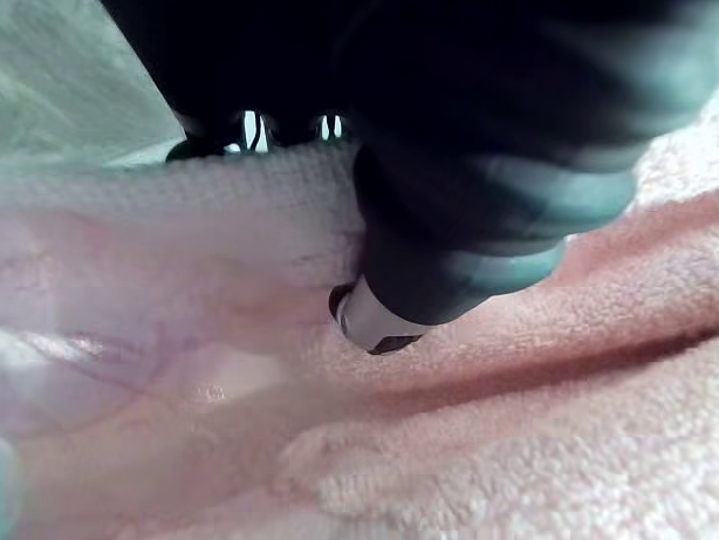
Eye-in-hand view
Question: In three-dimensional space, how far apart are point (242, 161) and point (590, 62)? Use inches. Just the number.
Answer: 3.6

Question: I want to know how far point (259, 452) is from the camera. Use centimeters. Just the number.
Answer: 12.5

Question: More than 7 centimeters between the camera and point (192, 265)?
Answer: Yep.

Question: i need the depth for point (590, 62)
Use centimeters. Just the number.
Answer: 4.0

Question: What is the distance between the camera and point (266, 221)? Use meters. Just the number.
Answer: 0.107

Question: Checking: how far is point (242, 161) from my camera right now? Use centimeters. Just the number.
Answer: 10.7

